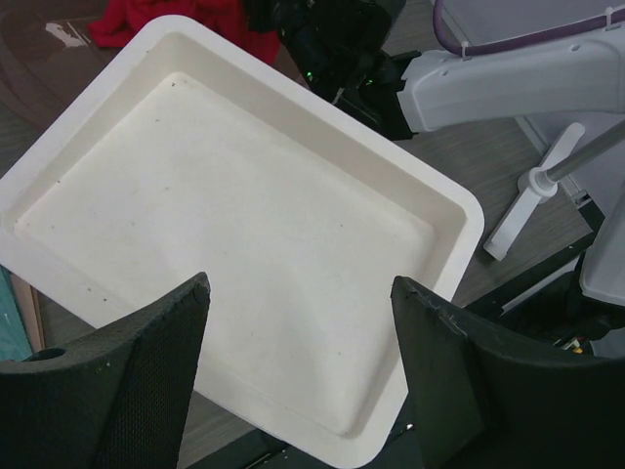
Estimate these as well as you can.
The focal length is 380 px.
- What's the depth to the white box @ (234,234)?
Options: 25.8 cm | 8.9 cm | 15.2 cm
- 25.8 cm
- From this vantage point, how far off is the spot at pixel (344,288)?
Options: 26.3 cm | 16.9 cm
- 26.3 cm
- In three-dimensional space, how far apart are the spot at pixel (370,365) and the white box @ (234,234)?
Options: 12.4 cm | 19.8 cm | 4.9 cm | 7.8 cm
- 12.4 cm
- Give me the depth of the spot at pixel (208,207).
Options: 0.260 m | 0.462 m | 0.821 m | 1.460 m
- 0.260 m
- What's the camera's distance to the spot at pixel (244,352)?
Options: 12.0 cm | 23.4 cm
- 23.4 cm
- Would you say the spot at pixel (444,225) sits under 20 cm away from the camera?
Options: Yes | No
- No
